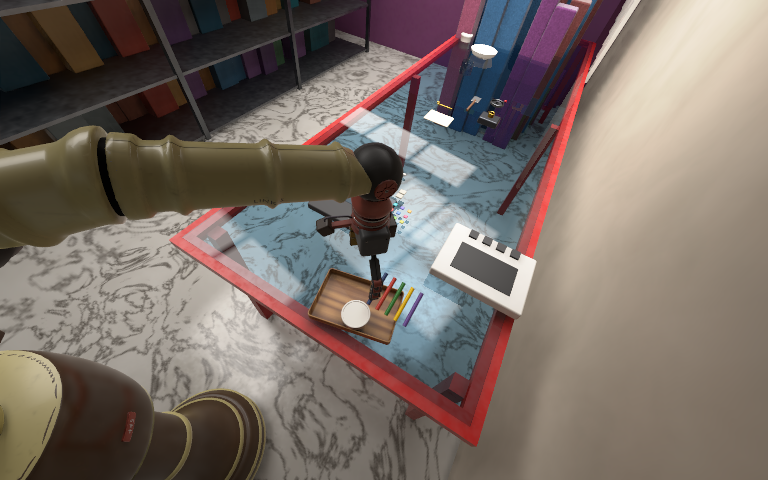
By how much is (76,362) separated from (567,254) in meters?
1.89

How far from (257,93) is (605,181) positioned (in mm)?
3744

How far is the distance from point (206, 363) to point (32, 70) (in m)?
2.60

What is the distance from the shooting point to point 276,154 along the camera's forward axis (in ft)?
1.00

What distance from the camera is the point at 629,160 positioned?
1354mm

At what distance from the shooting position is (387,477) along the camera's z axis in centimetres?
147.7

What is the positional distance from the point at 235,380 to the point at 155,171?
1.82 meters

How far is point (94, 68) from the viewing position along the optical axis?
237.4 cm

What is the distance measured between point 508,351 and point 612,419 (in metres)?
0.93

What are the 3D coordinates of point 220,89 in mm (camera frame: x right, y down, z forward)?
(-2033, -1871, 3467)

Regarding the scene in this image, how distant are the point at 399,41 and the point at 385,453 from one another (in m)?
5.60

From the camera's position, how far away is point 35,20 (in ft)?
6.60

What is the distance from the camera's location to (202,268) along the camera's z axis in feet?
6.83

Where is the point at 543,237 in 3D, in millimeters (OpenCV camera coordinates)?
(1196, -19, 2091)

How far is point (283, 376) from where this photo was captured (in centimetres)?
171.0

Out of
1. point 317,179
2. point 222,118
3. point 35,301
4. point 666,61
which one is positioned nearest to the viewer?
point 317,179

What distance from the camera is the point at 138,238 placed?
7.144 feet

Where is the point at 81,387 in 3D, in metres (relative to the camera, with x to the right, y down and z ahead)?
(-0.629, 0.307, 0.580)

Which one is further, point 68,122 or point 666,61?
point 68,122

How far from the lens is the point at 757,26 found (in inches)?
36.94

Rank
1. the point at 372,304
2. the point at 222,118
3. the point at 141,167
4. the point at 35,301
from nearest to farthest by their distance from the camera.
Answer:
the point at 141,167 < the point at 372,304 < the point at 35,301 < the point at 222,118

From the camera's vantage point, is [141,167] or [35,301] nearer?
[141,167]

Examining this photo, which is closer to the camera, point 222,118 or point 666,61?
point 666,61
